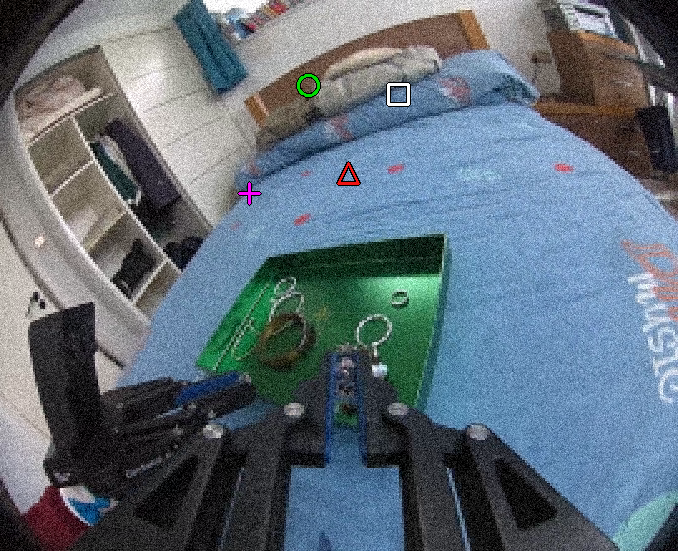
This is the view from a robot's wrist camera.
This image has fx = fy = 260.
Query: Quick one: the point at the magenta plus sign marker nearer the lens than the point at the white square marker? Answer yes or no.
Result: No.
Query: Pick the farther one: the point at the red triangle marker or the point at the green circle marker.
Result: The point at the green circle marker.
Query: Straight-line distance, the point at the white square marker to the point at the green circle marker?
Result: Around 74.9 centimeters.
